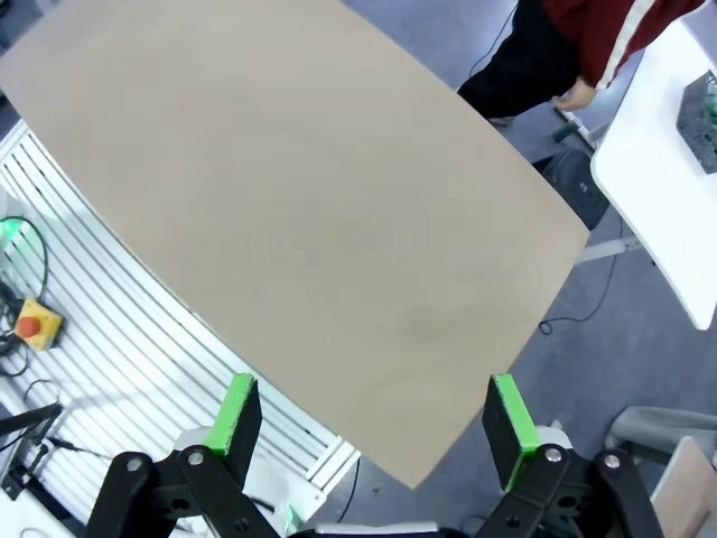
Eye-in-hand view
The camera is separated from the spot at (612, 293) by 178.2 centimeters.
Measured in 3D, the distance from the spot at (108, 395) to the spot at (484, 30) is 226.9 centimeters.
The estimated depth of the spot at (108, 395) from the camera is 64.3 centimeters.
The spot at (270, 406) lies at roughly 70.1 centimeters from the camera.
Between the spot at (223, 382) and the spot at (484, 30), the nearer to the camera turns out to be the spot at (223, 382).
The distance from the camera to the spot at (365, 130) is 65.6 centimeters.
